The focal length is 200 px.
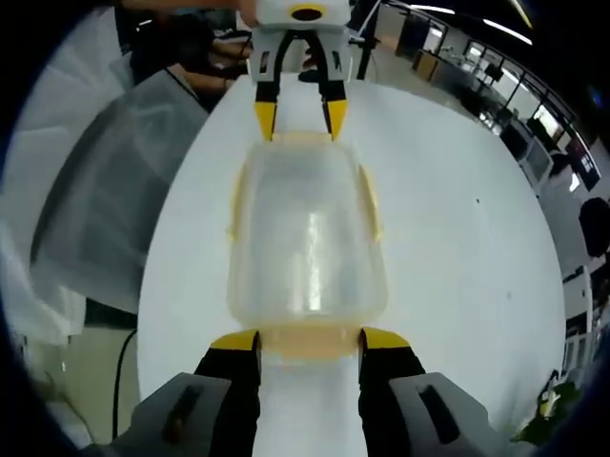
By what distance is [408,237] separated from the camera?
0.850ft

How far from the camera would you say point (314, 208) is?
0.216 m

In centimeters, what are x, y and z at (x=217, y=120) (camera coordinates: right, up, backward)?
(-19.4, 24.5, -35.2)

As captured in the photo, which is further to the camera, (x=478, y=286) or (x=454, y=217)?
(x=454, y=217)

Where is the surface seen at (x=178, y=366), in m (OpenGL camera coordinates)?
(-0.151, -0.153, -0.161)

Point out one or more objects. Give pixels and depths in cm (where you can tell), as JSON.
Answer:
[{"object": "container", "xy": [305, 238], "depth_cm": 20.2}, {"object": "chair", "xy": [104, 219]}]

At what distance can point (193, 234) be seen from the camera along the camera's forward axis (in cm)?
23.5

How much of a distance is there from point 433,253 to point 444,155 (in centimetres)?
28.0

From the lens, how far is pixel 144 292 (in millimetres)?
192

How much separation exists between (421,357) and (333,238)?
0.618 feet

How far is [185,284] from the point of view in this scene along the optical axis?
20.6 cm

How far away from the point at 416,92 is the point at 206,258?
12.186ft

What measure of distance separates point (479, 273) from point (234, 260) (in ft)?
1.215

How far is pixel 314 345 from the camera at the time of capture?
10.9cm

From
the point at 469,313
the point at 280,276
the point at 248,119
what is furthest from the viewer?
the point at 248,119

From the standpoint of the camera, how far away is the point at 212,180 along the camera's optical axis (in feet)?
0.906

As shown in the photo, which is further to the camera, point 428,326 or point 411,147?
point 411,147

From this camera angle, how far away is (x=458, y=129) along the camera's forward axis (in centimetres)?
46.8
